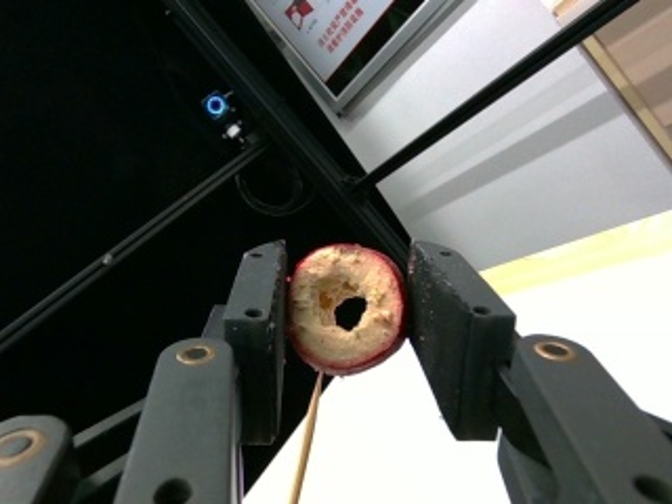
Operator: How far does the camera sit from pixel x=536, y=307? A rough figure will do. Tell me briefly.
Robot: In this image, the depth of pixel x=536, y=307 is roughly 39 centimetres.
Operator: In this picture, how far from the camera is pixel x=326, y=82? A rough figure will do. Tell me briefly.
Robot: Relative to the camera, pixel x=326, y=82 sits at a depth of 167 centimetres.
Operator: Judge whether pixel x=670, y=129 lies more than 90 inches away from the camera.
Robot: no
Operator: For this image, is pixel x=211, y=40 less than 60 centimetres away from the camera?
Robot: no
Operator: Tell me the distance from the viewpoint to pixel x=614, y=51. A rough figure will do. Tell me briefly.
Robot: Relative to the camera, pixel x=614, y=51 sits at a depth of 123 centimetres.
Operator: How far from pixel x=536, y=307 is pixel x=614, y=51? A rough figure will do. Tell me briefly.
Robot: A straight line from pixel x=614, y=51 to pixel x=536, y=307 would be 116 centimetres long.
